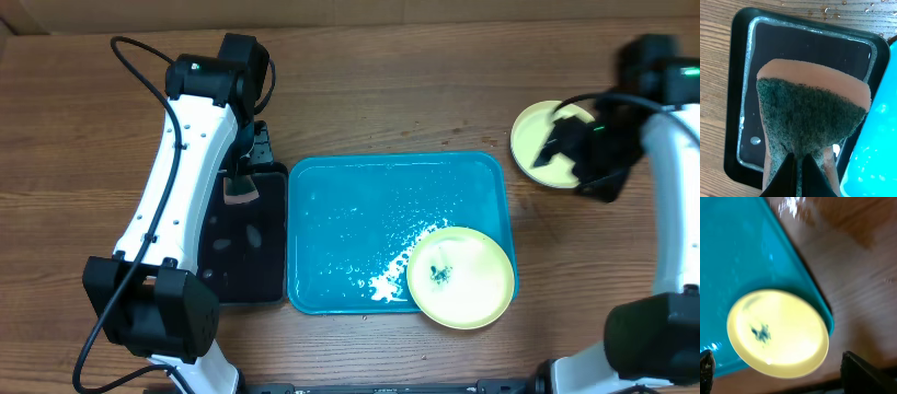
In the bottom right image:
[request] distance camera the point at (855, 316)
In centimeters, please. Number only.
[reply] 31.5
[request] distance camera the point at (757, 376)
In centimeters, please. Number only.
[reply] 41.6
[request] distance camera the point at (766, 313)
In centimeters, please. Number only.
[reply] 31.8
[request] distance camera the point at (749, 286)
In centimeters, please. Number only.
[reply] 30.2
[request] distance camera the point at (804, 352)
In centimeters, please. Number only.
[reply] 34.8
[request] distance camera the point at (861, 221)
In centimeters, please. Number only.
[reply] 24.6
